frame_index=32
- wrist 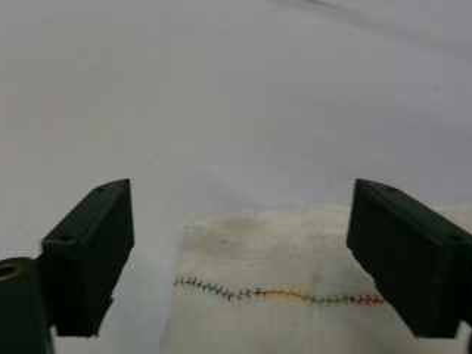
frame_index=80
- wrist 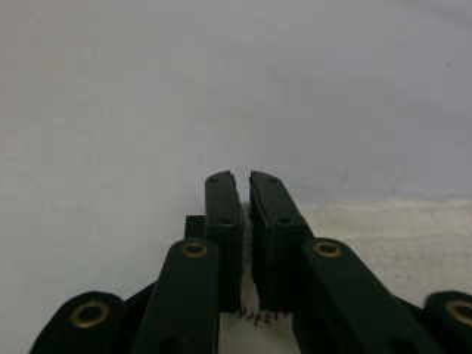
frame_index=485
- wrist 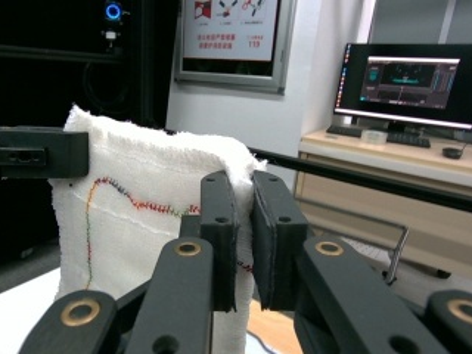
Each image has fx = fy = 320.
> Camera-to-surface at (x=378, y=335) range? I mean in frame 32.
10.1 cm
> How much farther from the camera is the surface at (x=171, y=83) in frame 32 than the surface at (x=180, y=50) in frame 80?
4.1 cm
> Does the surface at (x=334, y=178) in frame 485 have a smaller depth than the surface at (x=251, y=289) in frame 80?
No
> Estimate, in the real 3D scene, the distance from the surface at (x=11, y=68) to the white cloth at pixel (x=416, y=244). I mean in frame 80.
18.6 cm
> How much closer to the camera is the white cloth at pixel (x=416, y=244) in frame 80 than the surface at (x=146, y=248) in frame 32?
4.6 cm
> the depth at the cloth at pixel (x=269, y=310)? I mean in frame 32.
12.6 cm
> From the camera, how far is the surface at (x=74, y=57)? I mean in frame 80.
15.3 cm
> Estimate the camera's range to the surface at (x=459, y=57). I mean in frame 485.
143.9 cm
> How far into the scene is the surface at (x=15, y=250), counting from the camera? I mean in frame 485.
152.6 cm
